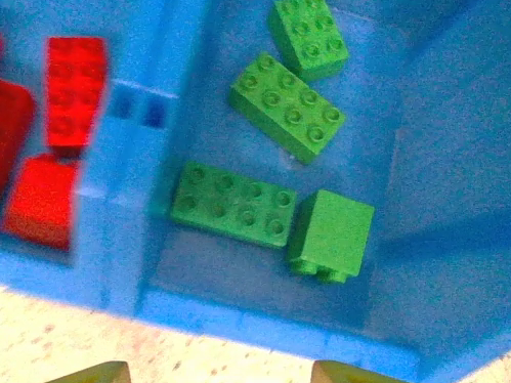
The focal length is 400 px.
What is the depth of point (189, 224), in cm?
22.0
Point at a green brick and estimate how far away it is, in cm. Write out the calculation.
Pixel: (216, 200)
Edges: (226, 235), (242, 176)
Span in pixels = √((242 - 226)² + (235 - 176)²) = 61 px
Real span ≈ 3.3 cm
Distance from the camera = focal length × real span / span in pixels = 400 × 3.3 / 61 = 21.6 cm
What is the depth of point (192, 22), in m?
0.131
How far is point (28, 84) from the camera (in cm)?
23.2
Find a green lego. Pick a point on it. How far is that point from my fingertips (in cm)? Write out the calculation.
Where the fingertips would meet: at (220, 381), depth ≈ 9.3 cm
Green lego: at (305, 33), depth ≈ 23.6 cm
Forward = object depth - fingertip depth = 23.6 - 9.3 = 14.3 cm
Right of the fingertips ≈ 5.3 cm
Down from the fingertips ≈ -15.3 cm
Distance = √(forward² + right² + down²) = √(14.3² + 5.3² + (-15.3)²) = 21.6 cm
